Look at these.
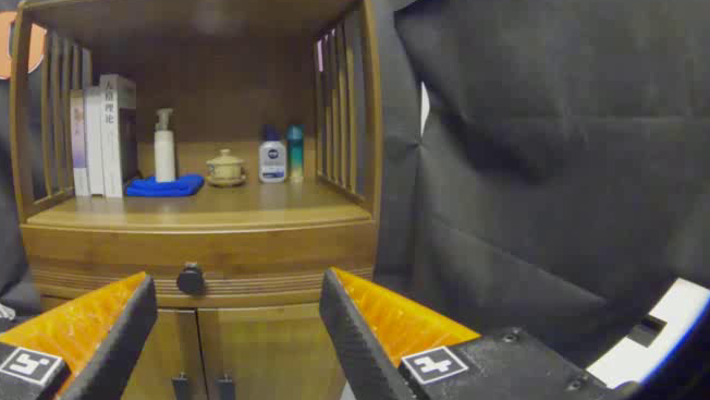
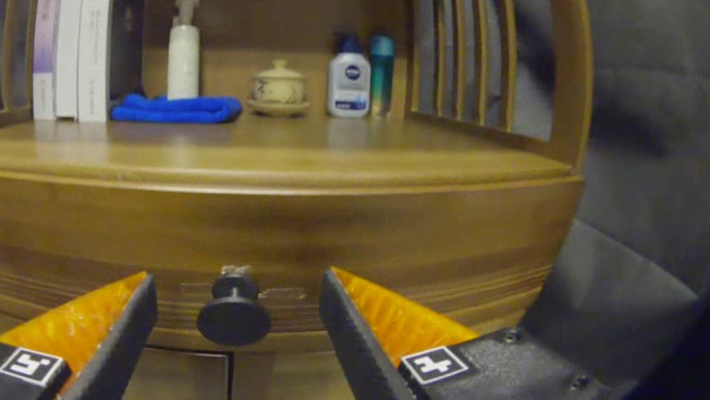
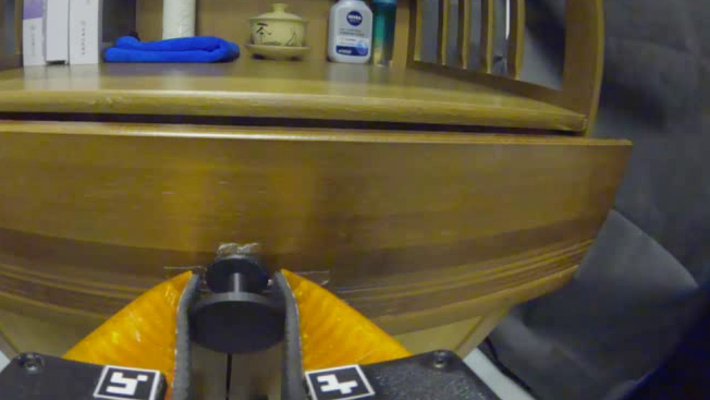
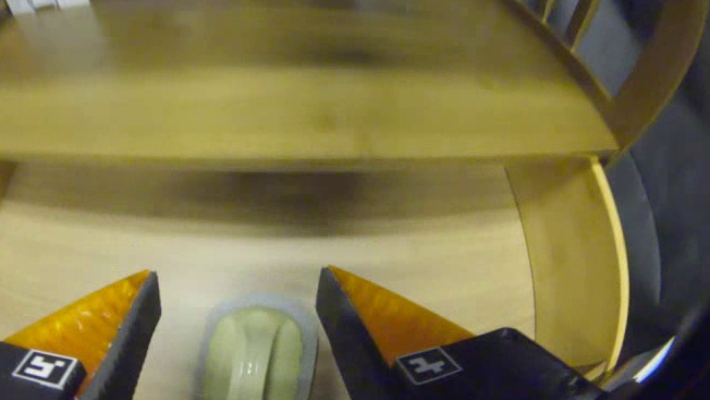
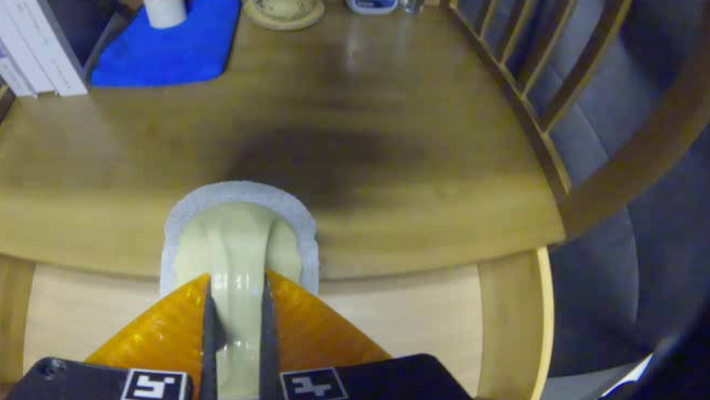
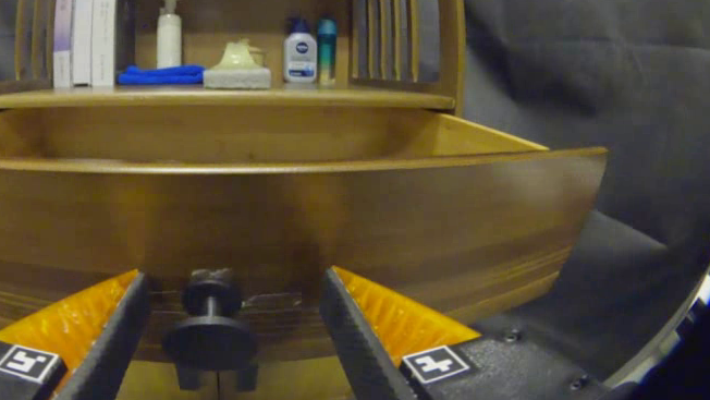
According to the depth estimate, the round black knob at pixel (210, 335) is 4.4 inches from the camera.
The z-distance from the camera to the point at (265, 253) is 5.8 inches.
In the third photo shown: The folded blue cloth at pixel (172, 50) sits 11.4 inches from the camera.
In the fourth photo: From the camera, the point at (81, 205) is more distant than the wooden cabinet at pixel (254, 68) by 1.8 inches.
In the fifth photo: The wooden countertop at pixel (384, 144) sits 10.7 inches from the camera.
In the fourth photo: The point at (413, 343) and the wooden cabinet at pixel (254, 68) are 6.9 inches apart.
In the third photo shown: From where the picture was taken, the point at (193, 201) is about 4.9 inches away.
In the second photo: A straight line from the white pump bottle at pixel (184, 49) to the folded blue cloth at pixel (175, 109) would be 5.3 inches long.
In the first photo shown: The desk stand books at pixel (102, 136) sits 20.3 inches from the camera.
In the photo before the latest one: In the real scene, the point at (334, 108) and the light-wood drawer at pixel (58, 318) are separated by 14.8 inches, point to point.
